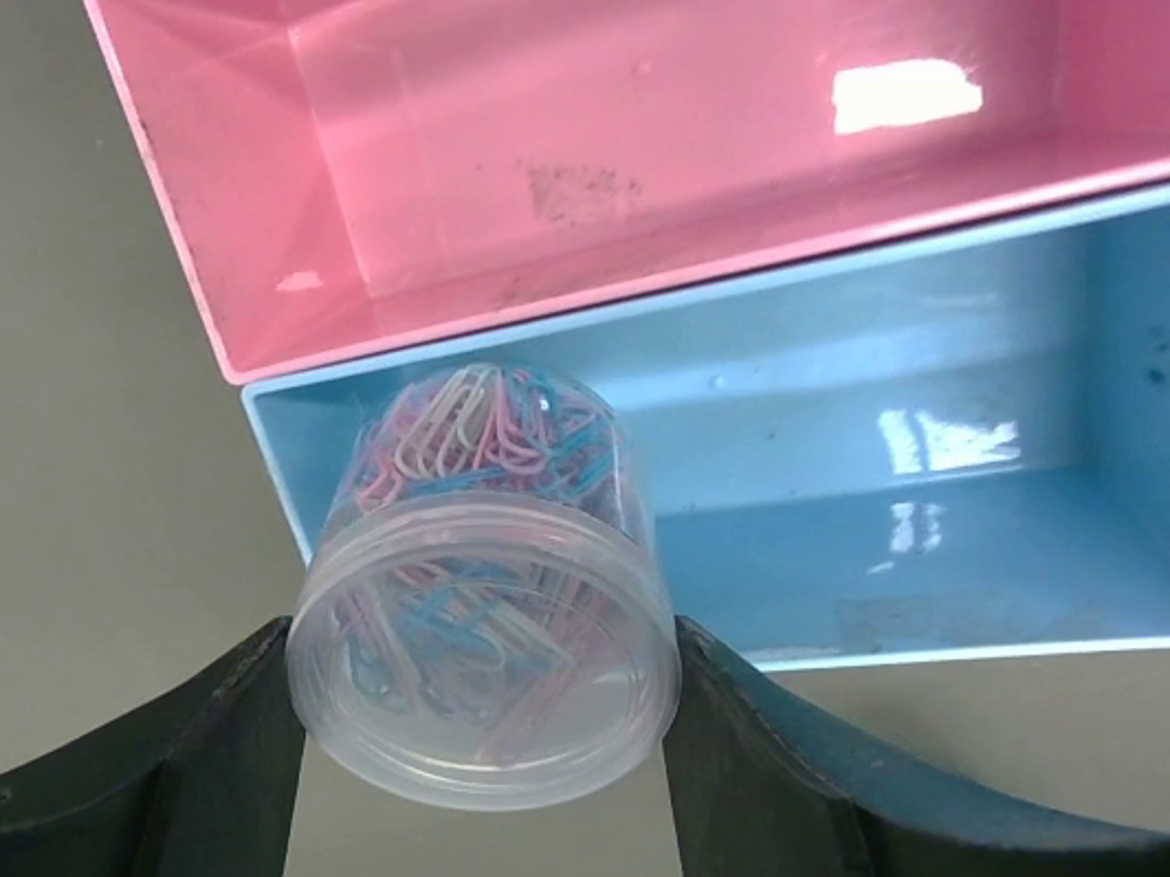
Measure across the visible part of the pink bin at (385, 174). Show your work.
Actual size ≈ 15.1 cm
Opposite edges: (157, 191), (1107, 191)
Size in pixels = 1107 - 157 = 950 px
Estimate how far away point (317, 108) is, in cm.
20.9
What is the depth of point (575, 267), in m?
0.175
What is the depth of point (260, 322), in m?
0.178
